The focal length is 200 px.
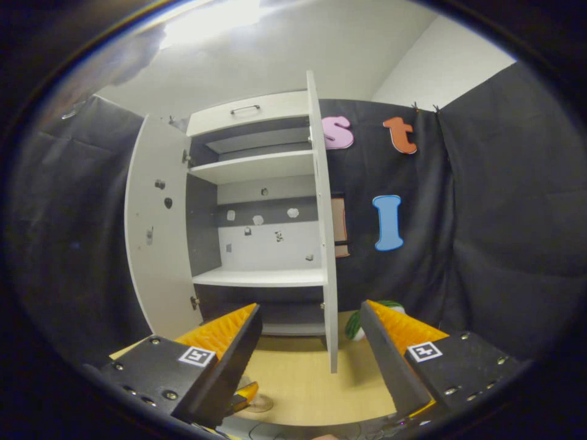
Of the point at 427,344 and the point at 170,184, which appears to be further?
the point at 170,184

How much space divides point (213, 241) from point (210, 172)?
0.344 meters

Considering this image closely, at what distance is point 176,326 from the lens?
0.453 metres

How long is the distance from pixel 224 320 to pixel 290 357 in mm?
714

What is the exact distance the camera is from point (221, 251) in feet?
2.897

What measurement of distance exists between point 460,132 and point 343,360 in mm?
1454

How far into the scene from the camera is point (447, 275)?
0.857 m

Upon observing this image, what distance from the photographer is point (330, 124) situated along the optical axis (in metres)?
0.936

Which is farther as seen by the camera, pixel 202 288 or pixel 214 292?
pixel 214 292

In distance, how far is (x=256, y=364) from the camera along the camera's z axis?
549 millimetres

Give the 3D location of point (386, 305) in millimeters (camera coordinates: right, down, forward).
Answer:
(390, 411, 690)

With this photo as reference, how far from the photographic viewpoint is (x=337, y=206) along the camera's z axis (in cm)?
91.1

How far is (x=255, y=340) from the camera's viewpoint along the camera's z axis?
116 mm

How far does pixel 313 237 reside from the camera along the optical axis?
0.848m

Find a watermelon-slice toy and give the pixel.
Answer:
(355, 323)

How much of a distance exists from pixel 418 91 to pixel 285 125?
1.477m

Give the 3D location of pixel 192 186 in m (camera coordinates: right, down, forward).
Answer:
(-0.392, -0.147, 0.677)
